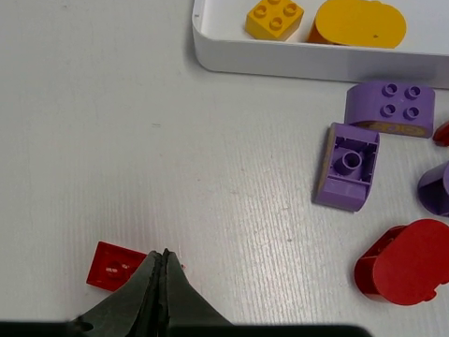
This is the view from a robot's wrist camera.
**If the gripper was sweeping leftward in the camera view to line up with the yellow lego seen at x=276, y=17 and stopped now, which describes its error, overshot or stopped short?**
overshot

**Reading the image from left to right, which do you come to first, the red lego seen at x=114, y=265 or the yellow lego seen at x=276, y=17?**
the red lego

**To look directly at the red lego seen at x=114, y=265, should a person sharing the camera's viewpoint turn right or left?**
left

**Is a rightward sweep from the image centre the one that risks meeting the white tray seen at x=436, y=55?**
yes

**Suppose the image is rotated 180 degrees. Which of the red lego seen at x=114, y=265 or the yellow lego seen at x=276, y=17 would end up nearer the top edge?**
the red lego

**Which of the red lego seen at x=114, y=265 or the yellow lego seen at x=276, y=17 leaves more empty space between itself and the bottom of the image?**
the yellow lego

